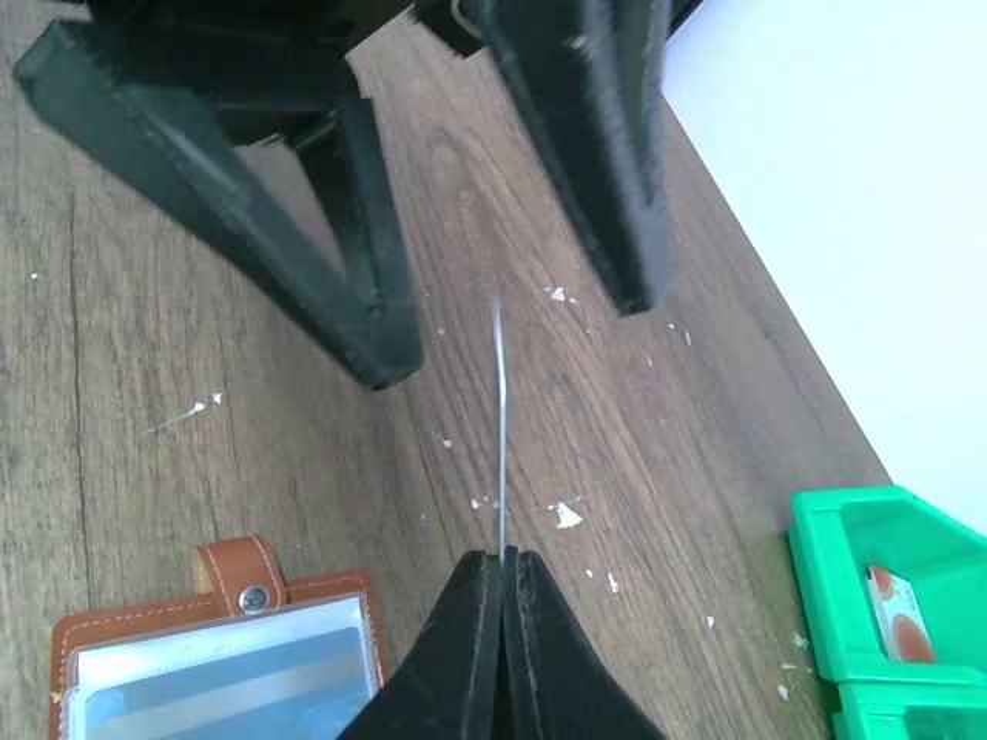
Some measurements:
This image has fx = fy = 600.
how far is the open reddish-brown folding card holder at <216, 665> off the gripper line vertically in the hand cam
In inches, please. Return JSON. Use signs: + is down.
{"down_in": 3.8}

For alignment with the open reddish-brown folding card holder at <216, 665>, would you move the gripper left or right? Return JSON.
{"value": "left"}

Robot, how far forward along the tool axis is the open reddish-brown folding card holder at <216, 665> from your fingertips? In inches, please. Return JSON.
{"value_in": 2.4}

